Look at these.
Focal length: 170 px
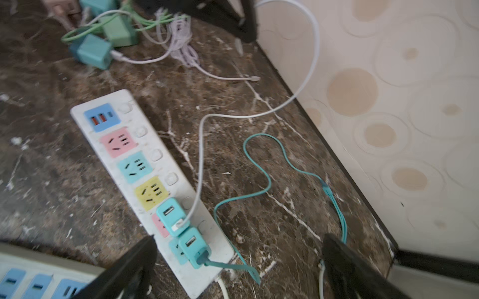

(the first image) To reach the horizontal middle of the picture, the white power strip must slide right.
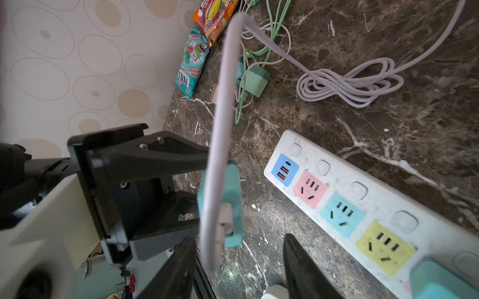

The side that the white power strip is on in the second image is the right.
